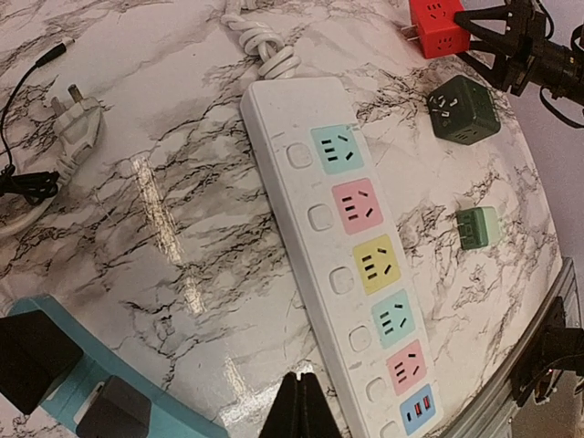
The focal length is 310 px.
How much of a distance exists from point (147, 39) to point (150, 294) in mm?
194

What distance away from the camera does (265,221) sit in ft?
0.688

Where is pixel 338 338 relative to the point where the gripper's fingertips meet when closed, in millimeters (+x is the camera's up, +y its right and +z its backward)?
(-18, 25, -91)

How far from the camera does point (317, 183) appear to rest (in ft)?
0.642

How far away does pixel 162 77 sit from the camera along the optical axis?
19.7 cm

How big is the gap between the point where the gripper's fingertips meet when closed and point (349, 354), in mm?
101

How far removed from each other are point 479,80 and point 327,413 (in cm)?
48.9

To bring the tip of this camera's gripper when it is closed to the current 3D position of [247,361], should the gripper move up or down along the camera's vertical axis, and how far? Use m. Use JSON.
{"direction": "down", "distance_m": 0.037}

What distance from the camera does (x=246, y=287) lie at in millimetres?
197

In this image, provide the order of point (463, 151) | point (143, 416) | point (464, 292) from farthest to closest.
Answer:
point (463, 151)
point (464, 292)
point (143, 416)

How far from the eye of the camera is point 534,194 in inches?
15.29

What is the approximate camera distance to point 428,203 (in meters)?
0.276

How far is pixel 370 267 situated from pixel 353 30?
25.2 centimetres

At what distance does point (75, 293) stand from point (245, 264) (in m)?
0.114

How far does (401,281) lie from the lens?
21.0cm

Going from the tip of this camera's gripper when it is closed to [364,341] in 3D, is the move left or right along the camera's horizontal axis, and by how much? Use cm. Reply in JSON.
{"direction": "right", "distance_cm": 4.3}

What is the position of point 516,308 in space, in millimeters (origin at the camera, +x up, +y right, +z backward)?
(-108, 282, -320)

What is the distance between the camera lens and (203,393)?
0.566 feet

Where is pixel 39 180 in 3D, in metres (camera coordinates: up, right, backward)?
(0.026, -0.151, -0.136)

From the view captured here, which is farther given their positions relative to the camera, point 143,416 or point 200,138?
point 200,138

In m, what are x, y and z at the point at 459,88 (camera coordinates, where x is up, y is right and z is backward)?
(0.136, 0.162, -0.259)

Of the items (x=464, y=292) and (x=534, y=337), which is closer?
(x=464, y=292)

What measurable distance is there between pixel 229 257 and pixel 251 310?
38mm

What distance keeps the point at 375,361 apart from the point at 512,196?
0.320 metres

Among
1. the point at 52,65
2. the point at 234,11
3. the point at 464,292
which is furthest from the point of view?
the point at 464,292

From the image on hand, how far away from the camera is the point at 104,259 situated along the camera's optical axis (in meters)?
0.164
